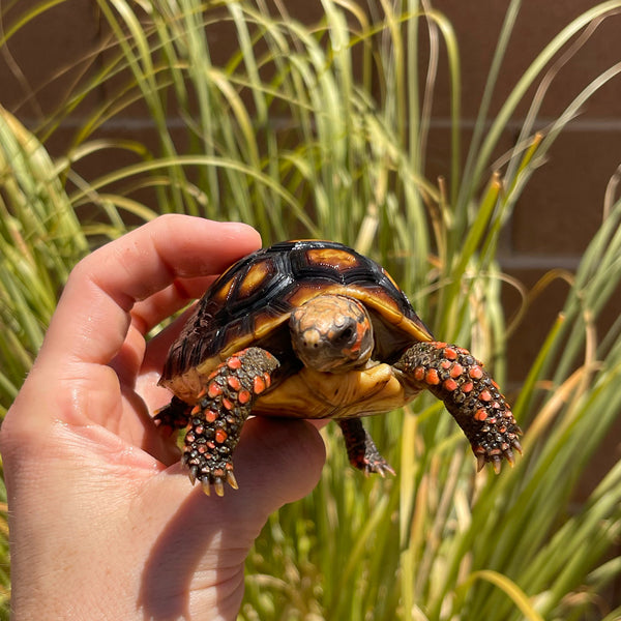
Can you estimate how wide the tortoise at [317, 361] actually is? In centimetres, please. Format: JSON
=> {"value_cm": 7.6}
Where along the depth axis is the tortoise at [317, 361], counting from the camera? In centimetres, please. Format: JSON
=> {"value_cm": 29.2}
